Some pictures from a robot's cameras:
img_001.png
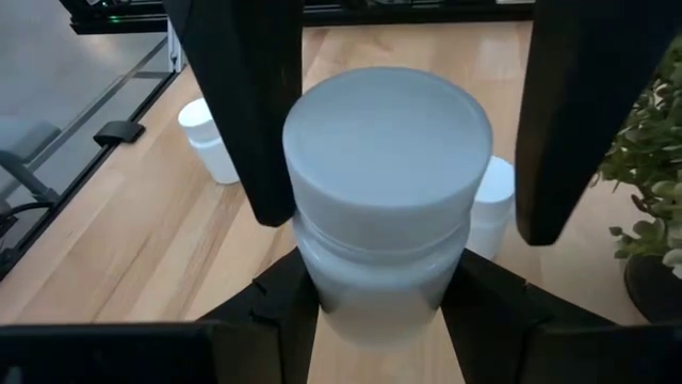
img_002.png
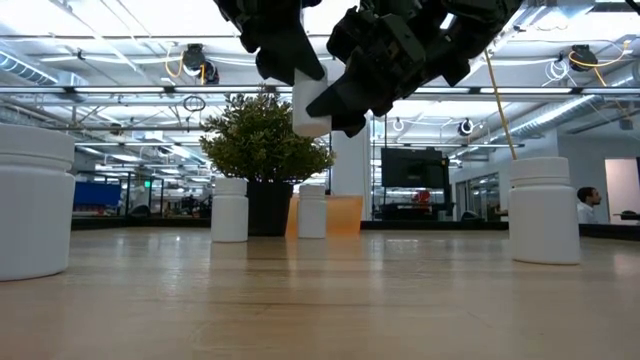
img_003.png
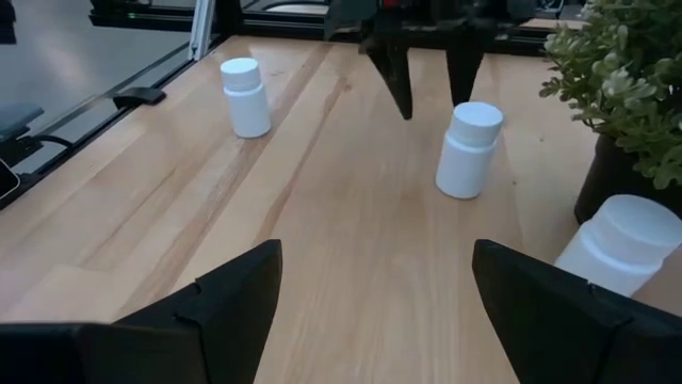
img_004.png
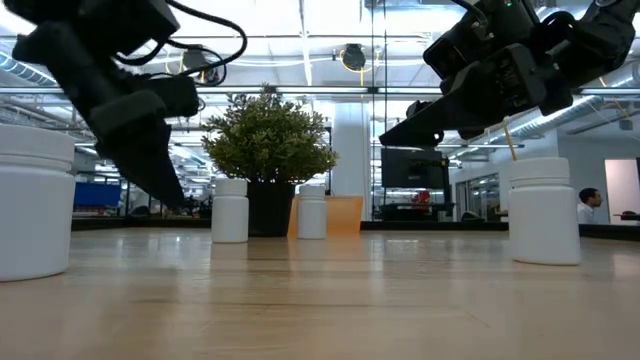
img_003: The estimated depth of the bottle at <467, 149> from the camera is 25.8 centimeters.
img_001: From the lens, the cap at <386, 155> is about 5.6 centimeters away.
